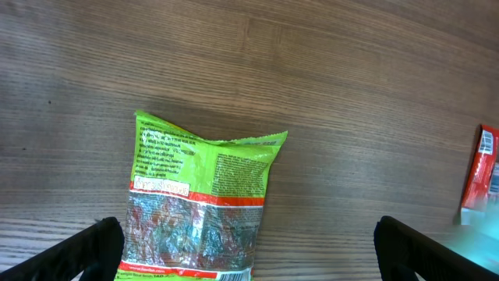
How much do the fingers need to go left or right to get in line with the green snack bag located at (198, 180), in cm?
Left by 4.7 cm
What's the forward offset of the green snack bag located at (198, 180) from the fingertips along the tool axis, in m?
Roughly 0.120 m
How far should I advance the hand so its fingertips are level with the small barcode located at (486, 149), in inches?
Roughly 9.9 in
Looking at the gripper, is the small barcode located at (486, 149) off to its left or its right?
Right
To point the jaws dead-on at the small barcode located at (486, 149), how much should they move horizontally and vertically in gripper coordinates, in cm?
Right by 34.2 cm / down by 9.9 cm
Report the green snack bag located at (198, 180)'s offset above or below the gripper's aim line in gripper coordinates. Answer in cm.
Down by 6.1 cm
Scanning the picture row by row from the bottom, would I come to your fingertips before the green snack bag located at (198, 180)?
Yes
